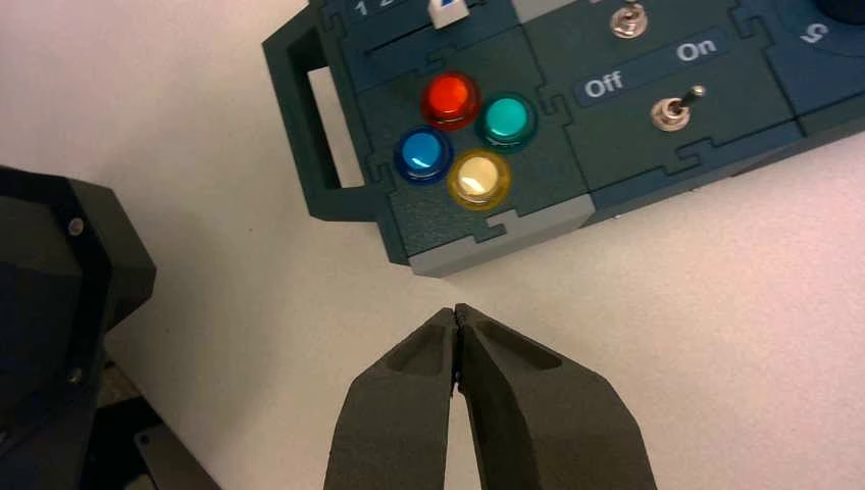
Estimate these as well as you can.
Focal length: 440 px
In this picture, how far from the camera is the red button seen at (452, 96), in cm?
About 22.5cm

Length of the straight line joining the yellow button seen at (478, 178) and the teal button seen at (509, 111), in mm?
About 37mm

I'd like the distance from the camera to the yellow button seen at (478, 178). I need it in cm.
About 21.9cm

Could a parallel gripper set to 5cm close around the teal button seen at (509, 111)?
Yes

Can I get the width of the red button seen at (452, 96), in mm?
About 29mm

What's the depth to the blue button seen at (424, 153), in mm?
About 225mm

